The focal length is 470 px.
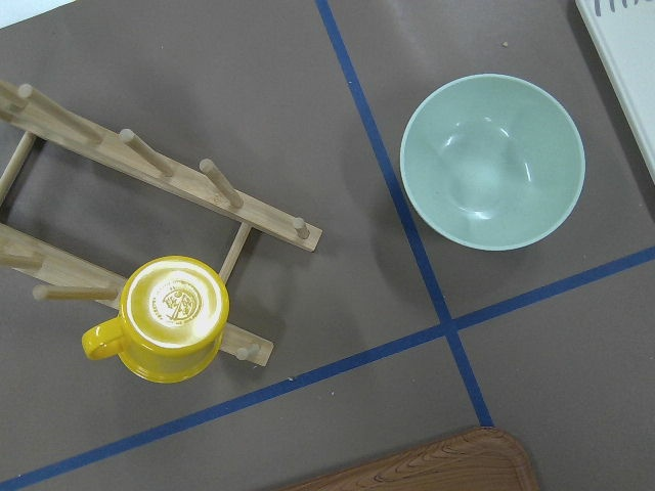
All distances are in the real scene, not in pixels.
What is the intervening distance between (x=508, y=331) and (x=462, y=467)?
0.112 m

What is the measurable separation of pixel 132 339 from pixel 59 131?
17.6 centimetres

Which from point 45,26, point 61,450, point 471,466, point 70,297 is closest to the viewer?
point 70,297

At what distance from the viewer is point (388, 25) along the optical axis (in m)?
0.429

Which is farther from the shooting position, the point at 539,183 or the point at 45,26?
the point at 45,26

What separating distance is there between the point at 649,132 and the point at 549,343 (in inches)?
7.83

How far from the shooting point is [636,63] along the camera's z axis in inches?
16.13

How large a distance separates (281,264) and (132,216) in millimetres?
138

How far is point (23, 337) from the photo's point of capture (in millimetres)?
405

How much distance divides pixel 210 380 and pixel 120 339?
0.362 ft

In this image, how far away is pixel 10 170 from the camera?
415 mm

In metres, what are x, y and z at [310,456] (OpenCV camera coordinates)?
(-0.014, 0.168, 0.380)

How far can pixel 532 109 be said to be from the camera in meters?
0.362

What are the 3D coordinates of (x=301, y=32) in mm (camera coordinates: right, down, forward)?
(-24, -196, 433)

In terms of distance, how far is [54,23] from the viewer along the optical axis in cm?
44.6

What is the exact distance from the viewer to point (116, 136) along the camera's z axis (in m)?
0.361

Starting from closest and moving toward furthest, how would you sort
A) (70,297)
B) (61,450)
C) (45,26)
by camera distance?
(70,297) < (61,450) < (45,26)

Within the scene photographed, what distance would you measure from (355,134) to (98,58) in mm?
249

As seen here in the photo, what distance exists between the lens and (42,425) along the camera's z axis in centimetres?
39.3

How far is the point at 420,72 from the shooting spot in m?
0.421

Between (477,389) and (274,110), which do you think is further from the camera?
(274,110)

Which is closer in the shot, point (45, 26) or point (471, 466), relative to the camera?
point (471, 466)

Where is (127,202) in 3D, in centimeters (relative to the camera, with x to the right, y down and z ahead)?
(-17.5, -4.0, 41.6)
